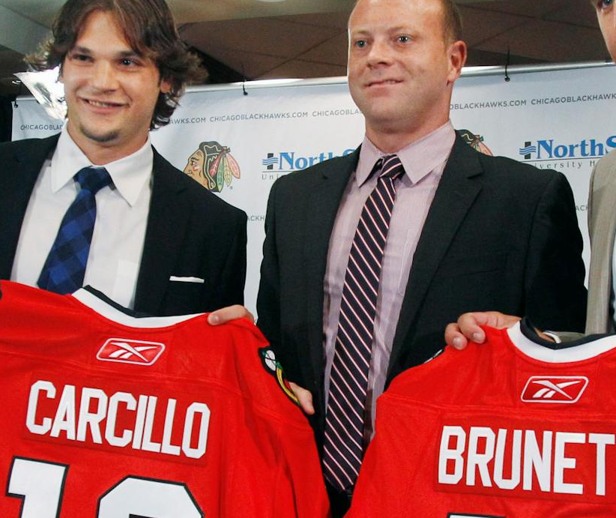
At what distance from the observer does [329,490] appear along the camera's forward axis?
2058mm

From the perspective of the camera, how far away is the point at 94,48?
2269mm

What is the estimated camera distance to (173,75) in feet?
7.83

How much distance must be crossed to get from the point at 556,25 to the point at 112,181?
373 centimetres

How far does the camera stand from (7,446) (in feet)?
6.44

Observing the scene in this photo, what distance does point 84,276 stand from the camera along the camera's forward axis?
2206 mm

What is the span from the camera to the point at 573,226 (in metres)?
2.19

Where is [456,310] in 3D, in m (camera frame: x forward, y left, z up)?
(2.08, -0.30, -0.10)

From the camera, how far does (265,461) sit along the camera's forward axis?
1.84m

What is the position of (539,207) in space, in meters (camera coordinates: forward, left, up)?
(2.13, -0.47, 0.11)

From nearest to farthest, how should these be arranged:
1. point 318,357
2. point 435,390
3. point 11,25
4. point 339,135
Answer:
point 435,390 → point 318,357 → point 339,135 → point 11,25

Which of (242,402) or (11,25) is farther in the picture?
(11,25)

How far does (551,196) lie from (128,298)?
2.97 ft

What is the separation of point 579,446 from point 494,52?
4.55 m

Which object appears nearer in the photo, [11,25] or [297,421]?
[297,421]

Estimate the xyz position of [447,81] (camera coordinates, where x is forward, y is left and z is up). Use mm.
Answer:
(2272, -300, 381)

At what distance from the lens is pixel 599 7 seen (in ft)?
6.46

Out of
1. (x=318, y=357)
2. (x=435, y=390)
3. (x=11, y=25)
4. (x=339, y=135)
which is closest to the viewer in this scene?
(x=435, y=390)

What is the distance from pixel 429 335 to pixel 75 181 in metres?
0.84

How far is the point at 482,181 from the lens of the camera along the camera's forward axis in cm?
218

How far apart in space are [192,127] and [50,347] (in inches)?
117

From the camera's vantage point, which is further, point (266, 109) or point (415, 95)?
point (266, 109)

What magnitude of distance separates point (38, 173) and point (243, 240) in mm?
473
